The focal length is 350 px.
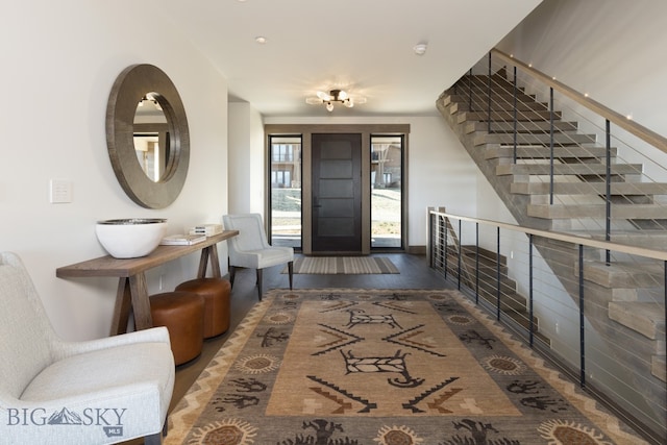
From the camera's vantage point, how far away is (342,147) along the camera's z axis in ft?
20.9

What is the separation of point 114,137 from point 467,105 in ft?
13.5

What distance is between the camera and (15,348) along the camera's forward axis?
1134 millimetres

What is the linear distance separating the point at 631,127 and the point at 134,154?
3.09m

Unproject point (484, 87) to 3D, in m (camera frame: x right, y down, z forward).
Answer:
(2.09, -1.88, 4.83)

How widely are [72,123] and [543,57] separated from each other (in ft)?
16.5

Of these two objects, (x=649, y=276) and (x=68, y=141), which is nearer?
(x=68, y=141)

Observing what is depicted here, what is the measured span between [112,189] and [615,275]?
3083 millimetres

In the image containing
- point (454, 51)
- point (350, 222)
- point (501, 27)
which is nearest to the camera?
point (501, 27)

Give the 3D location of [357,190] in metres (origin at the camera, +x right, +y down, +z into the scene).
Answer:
(0.45, -0.59, 6.39)

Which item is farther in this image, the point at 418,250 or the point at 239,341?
the point at 418,250

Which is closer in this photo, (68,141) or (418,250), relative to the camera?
(68,141)

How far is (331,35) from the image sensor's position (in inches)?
124

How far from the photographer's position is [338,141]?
6.37 m

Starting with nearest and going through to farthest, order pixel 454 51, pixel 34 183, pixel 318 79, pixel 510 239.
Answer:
pixel 34 183 → pixel 454 51 → pixel 318 79 → pixel 510 239

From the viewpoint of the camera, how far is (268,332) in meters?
2.66

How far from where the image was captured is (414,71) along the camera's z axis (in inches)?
161

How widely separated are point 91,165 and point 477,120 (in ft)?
12.9

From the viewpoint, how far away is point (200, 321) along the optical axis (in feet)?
7.28

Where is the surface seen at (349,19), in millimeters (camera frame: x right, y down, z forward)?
(132, -1665, 2852)

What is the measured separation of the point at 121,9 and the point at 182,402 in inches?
96.0

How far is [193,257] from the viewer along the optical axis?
136 inches

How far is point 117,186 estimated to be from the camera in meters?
2.22
